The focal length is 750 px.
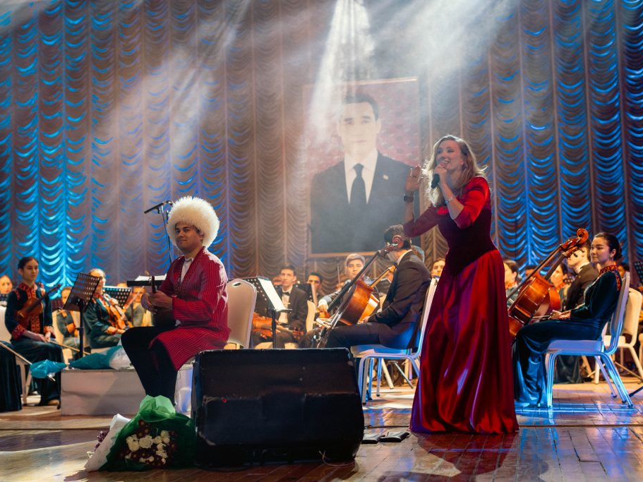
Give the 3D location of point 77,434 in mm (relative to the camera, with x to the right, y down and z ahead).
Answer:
(-1353, 1074, 4144)

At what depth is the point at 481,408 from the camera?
358 cm

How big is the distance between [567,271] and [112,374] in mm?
6014

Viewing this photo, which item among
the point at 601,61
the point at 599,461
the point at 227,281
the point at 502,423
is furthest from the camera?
the point at 601,61

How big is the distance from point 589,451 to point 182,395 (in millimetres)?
2687

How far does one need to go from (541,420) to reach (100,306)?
441 cm

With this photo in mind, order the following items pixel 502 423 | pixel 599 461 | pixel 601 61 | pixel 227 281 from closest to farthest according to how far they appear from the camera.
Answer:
pixel 599 461 → pixel 502 423 → pixel 227 281 → pixel 601 61

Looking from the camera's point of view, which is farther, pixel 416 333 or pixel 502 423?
pixel 416 333

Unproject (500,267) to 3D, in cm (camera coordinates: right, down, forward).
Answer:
(89, 13, 369)

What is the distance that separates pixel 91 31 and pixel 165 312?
10548 mm

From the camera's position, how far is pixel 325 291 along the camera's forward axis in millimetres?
12203

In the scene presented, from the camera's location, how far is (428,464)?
2756mm

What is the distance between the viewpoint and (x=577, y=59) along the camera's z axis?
37.8ft

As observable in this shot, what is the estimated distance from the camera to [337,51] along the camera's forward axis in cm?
1262

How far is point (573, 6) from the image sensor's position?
11596mm

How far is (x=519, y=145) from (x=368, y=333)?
24.5ft

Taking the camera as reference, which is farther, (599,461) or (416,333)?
(416,333)

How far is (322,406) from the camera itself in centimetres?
286

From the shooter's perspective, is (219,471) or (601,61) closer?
(219,471)

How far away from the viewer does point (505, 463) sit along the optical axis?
2.75m

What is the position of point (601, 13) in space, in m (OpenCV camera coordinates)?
(4.29, -3.48, 11.44)

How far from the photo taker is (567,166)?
11470 mm

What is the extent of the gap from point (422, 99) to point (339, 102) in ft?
4.51
